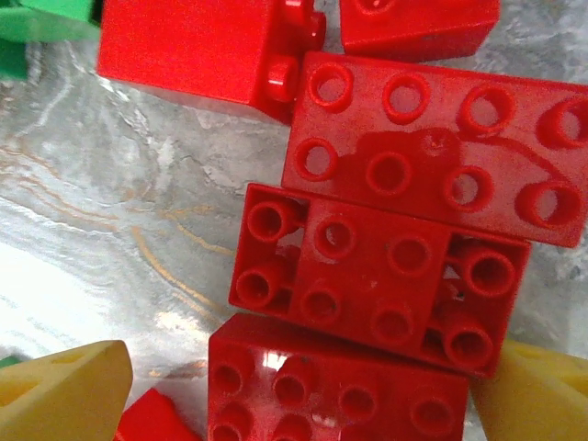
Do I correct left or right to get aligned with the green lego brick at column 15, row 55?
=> Left.
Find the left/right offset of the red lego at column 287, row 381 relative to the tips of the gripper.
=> 0.003 m to the left.
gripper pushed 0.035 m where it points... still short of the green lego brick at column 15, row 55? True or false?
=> True.
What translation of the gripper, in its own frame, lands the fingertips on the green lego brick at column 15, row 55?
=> 0.093 m to the left / 0.071 m up / 0.060 m forward.
